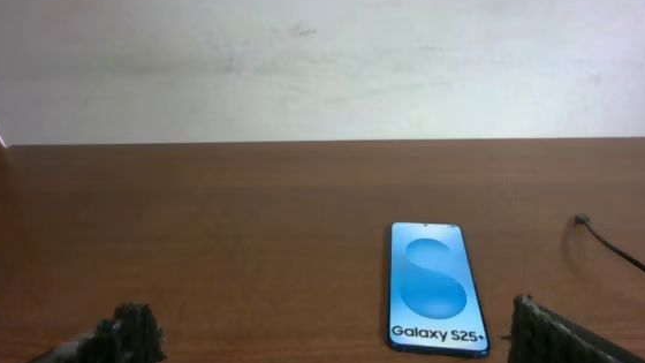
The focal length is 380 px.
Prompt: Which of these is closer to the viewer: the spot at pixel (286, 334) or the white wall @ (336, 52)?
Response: The spot at pixel (286, 334)

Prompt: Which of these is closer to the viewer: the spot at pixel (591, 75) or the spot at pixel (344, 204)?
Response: The spot at pixel (344, 204)

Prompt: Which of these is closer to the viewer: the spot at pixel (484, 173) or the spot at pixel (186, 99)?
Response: The spot at pixel (484, 173)

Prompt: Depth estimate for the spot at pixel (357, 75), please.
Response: 57.7 cm

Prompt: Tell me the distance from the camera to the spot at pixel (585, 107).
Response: 58.3 cm

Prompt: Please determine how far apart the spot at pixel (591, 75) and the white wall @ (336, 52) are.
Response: 39.3 cm

